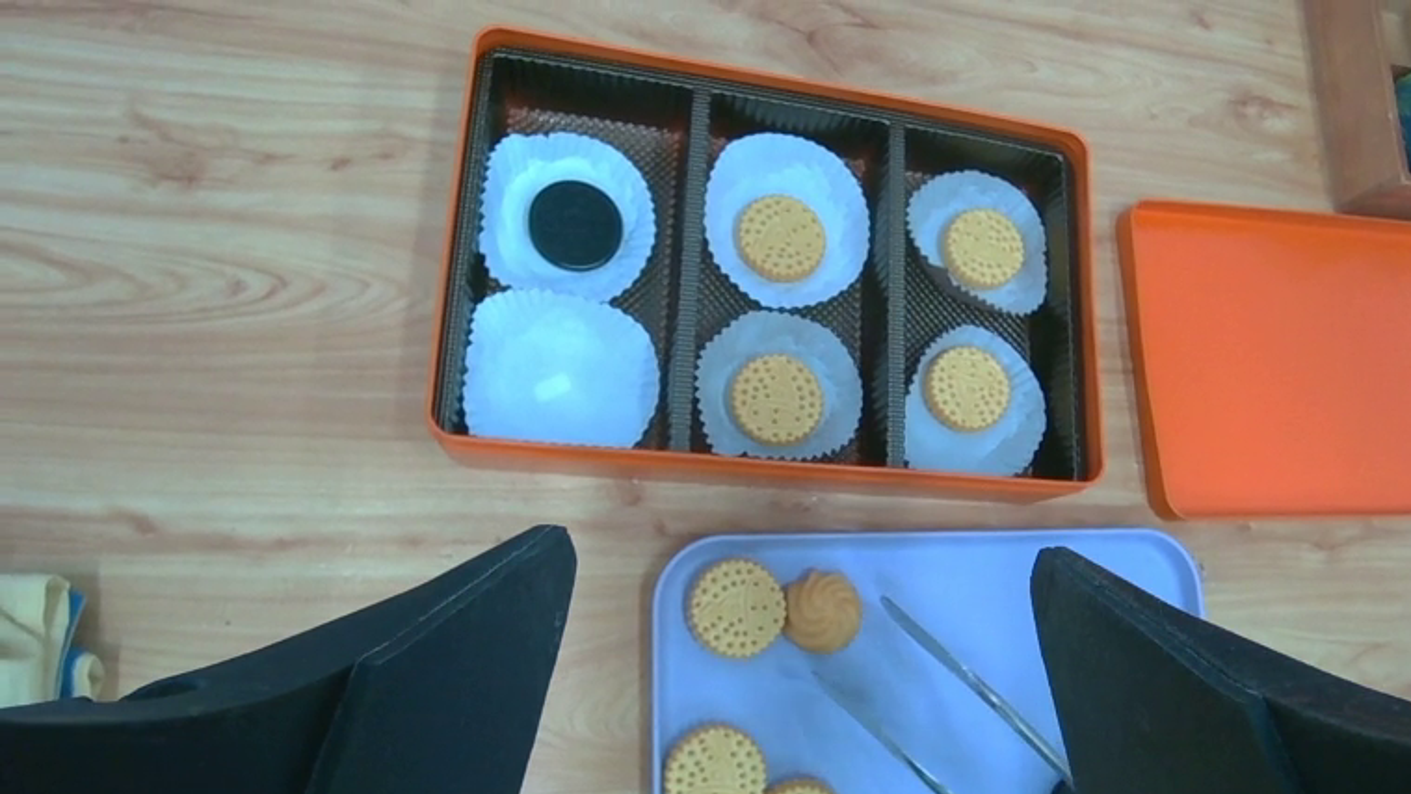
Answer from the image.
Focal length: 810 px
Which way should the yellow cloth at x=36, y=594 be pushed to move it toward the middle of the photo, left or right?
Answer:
right
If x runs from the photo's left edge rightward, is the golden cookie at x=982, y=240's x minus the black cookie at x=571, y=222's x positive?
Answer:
yes
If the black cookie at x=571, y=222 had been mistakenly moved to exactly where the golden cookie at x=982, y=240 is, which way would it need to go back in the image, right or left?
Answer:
left
